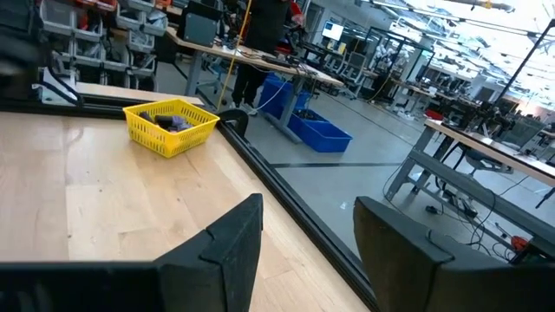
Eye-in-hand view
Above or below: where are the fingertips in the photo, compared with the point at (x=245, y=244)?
above

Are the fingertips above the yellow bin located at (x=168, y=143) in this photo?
no

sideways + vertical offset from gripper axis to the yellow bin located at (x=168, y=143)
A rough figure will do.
20 cm to the left and 9 cm down

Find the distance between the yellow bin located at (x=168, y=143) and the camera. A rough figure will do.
48 cm

